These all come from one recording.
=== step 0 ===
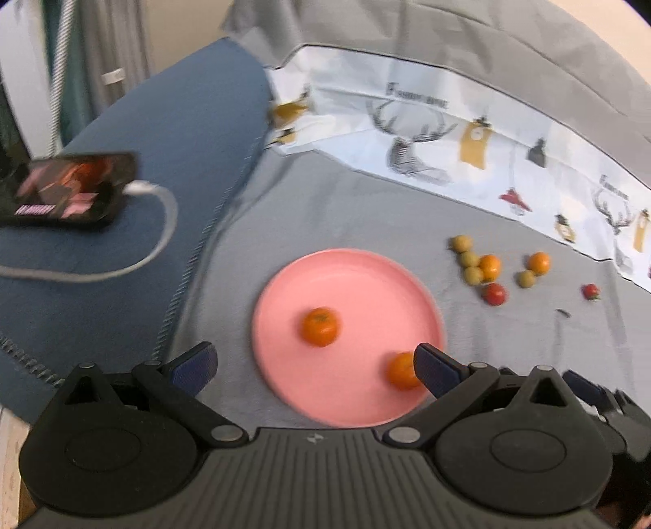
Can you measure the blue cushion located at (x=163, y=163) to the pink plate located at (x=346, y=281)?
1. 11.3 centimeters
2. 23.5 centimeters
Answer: 2. 23.5 centimeters
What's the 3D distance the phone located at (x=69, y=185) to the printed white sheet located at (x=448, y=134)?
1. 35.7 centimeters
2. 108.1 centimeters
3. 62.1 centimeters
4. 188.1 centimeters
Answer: 3. 62.1 centimeters
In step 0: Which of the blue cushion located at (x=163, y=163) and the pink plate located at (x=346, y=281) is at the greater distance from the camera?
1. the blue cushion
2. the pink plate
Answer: 2. the pink plate
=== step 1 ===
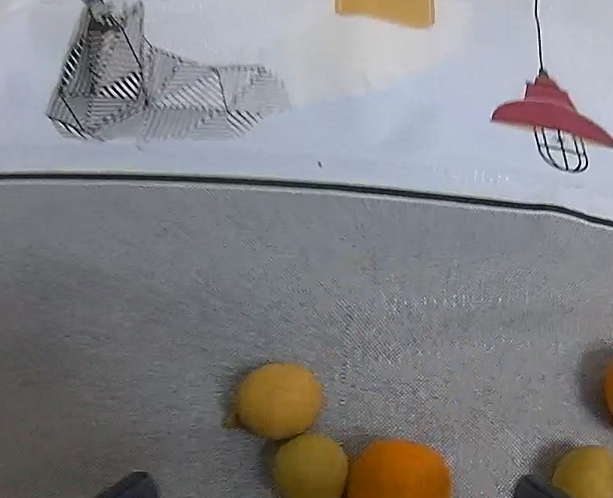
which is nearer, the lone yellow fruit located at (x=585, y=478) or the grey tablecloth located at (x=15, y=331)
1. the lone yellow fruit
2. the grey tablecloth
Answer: 1. the lone yellow fruit
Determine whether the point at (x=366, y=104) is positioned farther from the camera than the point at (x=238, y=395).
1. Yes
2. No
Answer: 1. Yes
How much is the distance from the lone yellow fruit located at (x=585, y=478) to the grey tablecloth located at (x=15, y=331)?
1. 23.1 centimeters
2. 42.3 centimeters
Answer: 1. 23.1 centimeters
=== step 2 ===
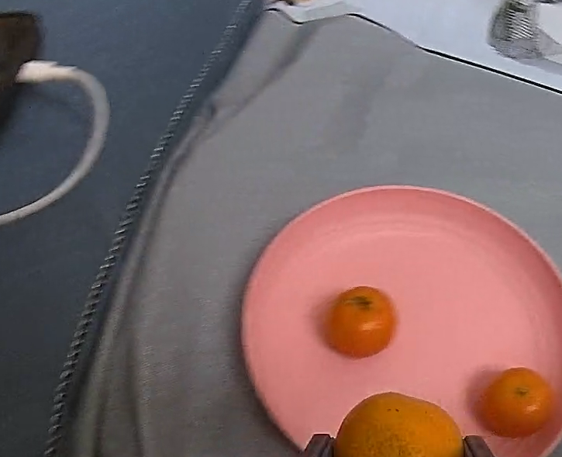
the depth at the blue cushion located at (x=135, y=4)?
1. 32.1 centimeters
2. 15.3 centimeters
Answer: 1. 32.1 centimeters
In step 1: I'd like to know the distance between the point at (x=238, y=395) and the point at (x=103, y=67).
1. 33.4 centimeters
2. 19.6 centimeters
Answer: 2. 19.6 centimeters
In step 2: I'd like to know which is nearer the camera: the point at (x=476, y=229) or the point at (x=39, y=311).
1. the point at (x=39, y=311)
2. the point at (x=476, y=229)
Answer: 1. the point at (x=39, y=311)
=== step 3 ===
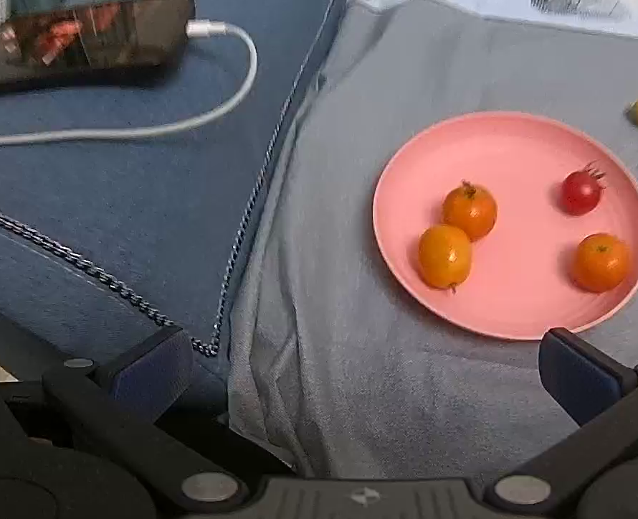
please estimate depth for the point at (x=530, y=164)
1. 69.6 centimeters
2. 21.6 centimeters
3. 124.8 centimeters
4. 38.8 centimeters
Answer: 4. 38.8 centimeters
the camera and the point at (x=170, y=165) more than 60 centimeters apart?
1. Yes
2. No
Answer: 2. No
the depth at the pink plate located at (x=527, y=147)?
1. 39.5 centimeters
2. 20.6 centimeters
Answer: 1. 39.5 centimeters
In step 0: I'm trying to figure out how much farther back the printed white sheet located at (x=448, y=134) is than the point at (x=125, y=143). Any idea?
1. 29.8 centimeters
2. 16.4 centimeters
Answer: 1. 29.8 centimeters
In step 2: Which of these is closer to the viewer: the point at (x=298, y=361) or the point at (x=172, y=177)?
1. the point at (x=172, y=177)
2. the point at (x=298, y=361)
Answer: 2. the point at (x=298, y=361)
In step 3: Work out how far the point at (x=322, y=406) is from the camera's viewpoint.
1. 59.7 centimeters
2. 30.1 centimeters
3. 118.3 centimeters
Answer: 2. 30.1 centimeters
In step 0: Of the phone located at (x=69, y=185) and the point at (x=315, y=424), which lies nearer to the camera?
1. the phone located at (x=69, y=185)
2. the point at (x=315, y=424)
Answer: 1. the phone located at (x=69, y=185)
